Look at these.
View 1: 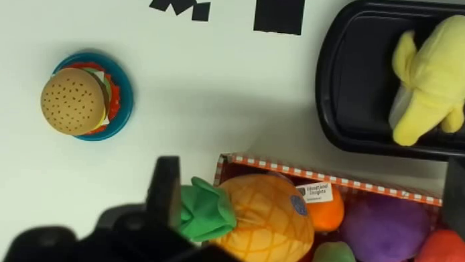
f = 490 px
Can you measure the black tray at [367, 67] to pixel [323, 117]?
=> Roughly 7.3 cm
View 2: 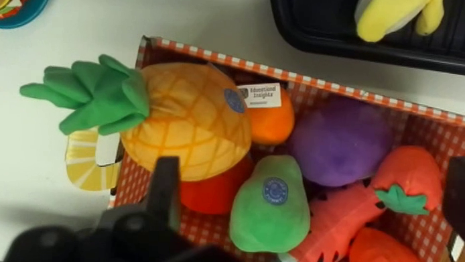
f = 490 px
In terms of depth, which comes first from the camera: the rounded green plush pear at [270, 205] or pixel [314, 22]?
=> The rounded green plush pear at [270, 205]
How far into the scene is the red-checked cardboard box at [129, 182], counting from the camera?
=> Roughly 41.3 cm
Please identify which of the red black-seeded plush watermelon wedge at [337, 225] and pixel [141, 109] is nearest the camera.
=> Pixel [141, 109]
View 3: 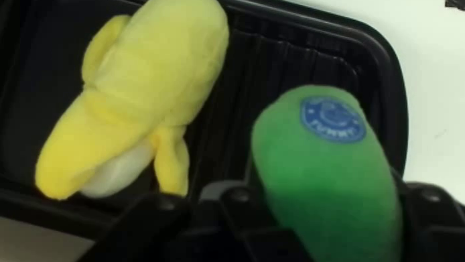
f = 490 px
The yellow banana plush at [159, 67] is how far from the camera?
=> Roughly 23.7 cm
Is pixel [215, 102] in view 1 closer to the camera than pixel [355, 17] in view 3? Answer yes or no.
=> No
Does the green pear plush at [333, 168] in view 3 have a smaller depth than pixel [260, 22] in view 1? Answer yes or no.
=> Yes
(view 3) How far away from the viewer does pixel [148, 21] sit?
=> Roughly 24.2 cm
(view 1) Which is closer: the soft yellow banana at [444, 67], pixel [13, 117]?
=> The soft yellow banana at [444, 67]
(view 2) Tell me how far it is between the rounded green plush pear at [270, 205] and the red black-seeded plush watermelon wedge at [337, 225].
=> Roughly 7.7 cm
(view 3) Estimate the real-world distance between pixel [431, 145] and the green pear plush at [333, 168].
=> Roughly 19.2 cm
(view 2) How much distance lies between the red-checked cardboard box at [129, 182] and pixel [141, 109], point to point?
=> Roughly 12.3 cm
